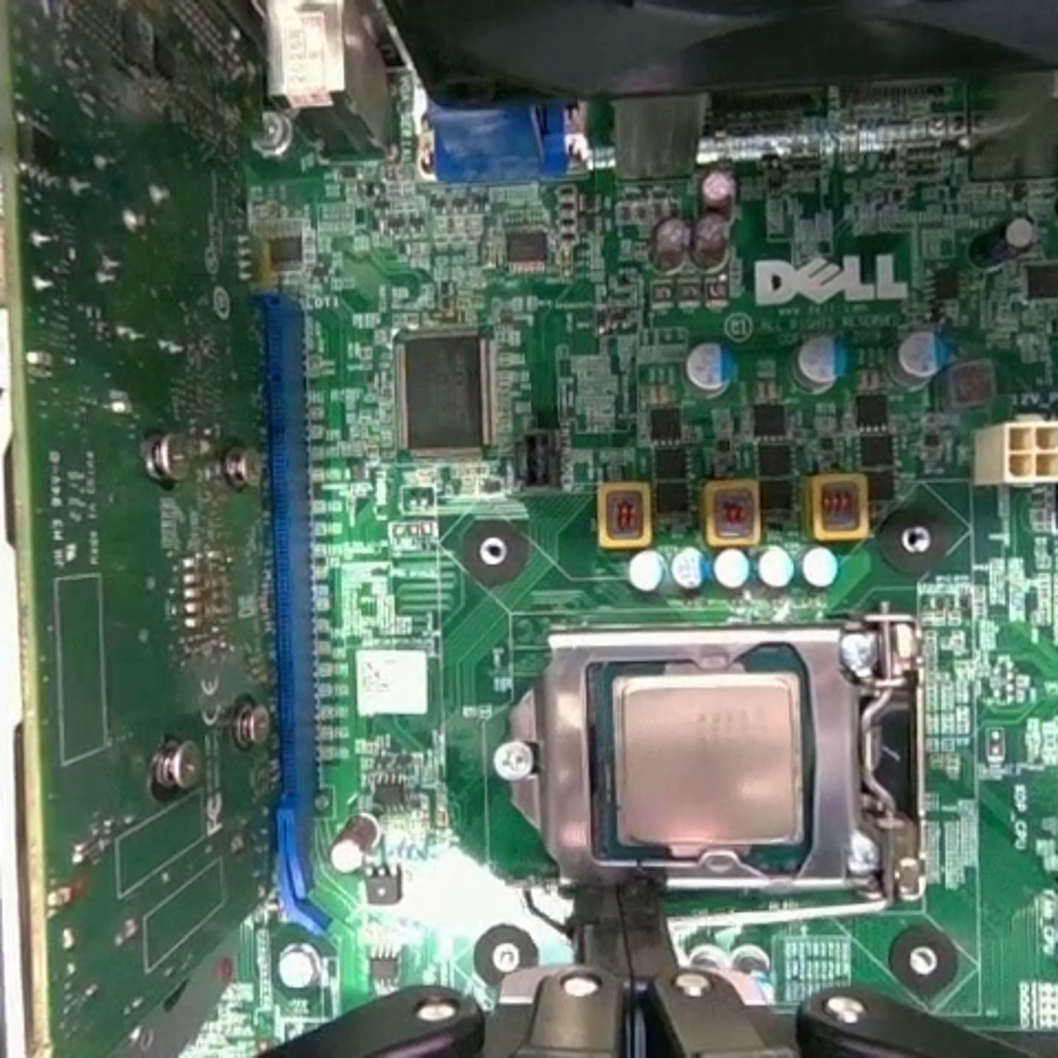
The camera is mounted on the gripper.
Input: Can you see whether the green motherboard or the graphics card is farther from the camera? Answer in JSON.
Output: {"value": "green motherboard"}
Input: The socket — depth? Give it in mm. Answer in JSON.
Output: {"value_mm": 156}
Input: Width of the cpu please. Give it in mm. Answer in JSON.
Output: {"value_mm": 32}
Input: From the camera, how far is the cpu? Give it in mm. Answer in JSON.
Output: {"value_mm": 152}
